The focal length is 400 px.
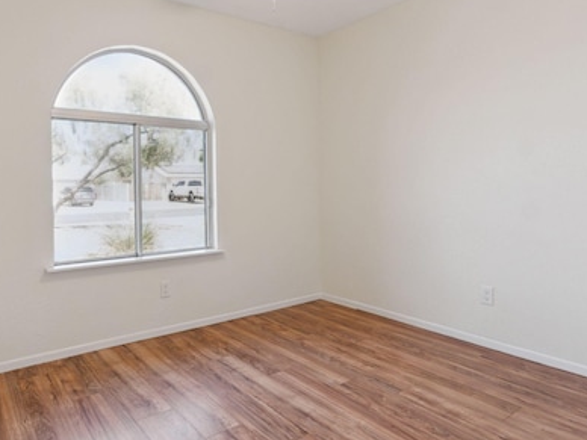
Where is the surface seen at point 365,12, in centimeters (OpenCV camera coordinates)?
(61, -184, 349)

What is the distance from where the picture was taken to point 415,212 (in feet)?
11.3

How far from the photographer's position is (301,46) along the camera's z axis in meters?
3.89

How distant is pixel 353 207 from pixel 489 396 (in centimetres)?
188

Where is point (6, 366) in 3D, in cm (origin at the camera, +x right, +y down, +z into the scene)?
(-182, 93, 234)

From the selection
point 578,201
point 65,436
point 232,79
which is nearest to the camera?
point 65,436

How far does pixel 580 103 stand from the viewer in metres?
2.60

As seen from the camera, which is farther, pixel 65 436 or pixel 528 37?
pixel 528 37

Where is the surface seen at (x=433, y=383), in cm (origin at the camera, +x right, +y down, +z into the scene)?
(77, 92, 254)

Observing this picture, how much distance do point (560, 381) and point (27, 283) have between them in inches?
129

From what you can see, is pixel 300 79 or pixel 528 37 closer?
pixel 528 37

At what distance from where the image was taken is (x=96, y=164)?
2749 millimetres

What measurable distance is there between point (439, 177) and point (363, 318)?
1347 mm

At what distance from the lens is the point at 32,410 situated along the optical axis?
1.97 m

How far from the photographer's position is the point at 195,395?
2226mm

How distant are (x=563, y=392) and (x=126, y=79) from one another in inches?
135

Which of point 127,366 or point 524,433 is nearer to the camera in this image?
point 524,433

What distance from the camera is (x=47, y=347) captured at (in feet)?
8.24

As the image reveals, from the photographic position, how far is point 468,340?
320 centimetres

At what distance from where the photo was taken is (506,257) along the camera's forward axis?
299 centimetres

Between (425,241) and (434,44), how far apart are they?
1538 millimetres

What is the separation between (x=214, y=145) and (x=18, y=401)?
2.21m

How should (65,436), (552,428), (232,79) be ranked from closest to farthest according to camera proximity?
(65,436) < (552,428) < (232,79)
